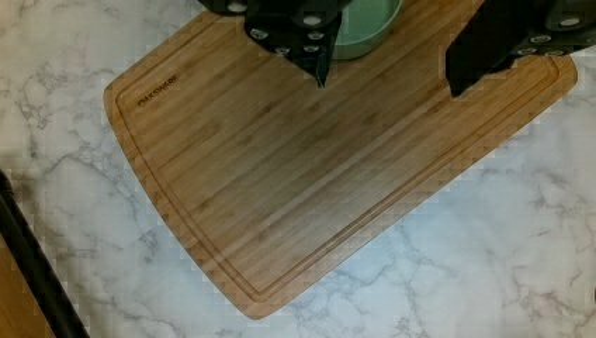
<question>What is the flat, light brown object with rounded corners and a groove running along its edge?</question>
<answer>A wooden cutting board</answer>
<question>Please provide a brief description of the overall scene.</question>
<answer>A wooden cutting board with rounded corners and a groove along its edge rests on a white surface with grey marble-like veining. A green, round object that resembles a bowl is partly visible near the top, and dark gripper fingers extend into view from above. A black strip or edge and a brown area appear at the lower left.</answer>
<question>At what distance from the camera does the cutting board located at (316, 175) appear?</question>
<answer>roughly 432 mm</answer>
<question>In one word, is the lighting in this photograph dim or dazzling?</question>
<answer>Dim</answer>
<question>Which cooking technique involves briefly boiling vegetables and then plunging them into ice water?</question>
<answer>Blanching</answer>
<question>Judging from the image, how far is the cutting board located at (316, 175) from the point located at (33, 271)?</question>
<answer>roughly 263 mm</answer>
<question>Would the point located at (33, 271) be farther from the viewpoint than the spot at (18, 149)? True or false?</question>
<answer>false</answer>
